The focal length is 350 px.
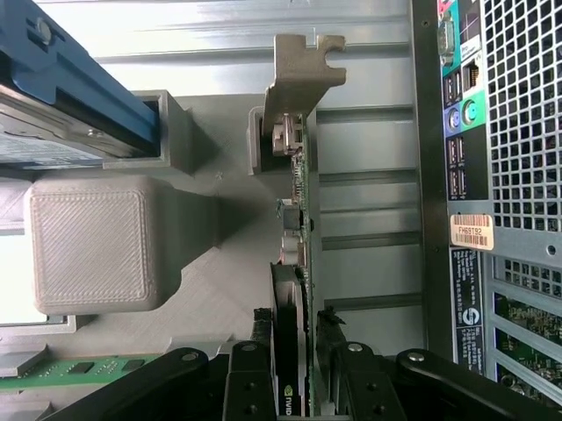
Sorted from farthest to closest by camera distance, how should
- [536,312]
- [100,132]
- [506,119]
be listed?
[536,312], [506,119], [100,132]

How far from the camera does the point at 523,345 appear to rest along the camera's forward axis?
0.194 metres

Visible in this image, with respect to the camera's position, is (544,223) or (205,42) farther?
(205,42)

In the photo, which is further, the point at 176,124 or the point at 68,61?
the point at 176,124

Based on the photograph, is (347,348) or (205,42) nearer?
(347,348)

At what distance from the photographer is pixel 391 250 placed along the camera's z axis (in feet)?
0.718

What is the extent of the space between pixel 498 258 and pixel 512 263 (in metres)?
0.011

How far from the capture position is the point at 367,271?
8.62 inches

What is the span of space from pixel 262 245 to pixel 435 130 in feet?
0.403

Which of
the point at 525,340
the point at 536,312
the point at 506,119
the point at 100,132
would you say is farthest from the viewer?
the point at 536,312

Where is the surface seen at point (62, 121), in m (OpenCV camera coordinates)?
(-0.068, -0.029, 0.108)

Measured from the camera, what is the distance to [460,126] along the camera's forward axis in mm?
184

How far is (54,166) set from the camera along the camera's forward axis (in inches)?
7.36

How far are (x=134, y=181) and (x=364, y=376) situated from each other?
0.231ft

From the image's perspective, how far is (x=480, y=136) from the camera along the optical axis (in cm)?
16.9

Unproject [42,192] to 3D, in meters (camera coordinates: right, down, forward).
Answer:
(-0.049, -0.005, 0.070)

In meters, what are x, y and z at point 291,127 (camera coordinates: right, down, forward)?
(0.004, -0.033, 0.130)

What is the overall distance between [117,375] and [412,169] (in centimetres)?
21.0

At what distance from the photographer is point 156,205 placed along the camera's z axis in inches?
2.86

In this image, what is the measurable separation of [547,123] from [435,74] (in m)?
0.085

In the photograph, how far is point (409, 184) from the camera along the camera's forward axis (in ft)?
0.716

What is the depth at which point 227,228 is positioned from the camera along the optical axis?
211 millimetres

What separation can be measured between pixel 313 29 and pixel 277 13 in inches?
0.94
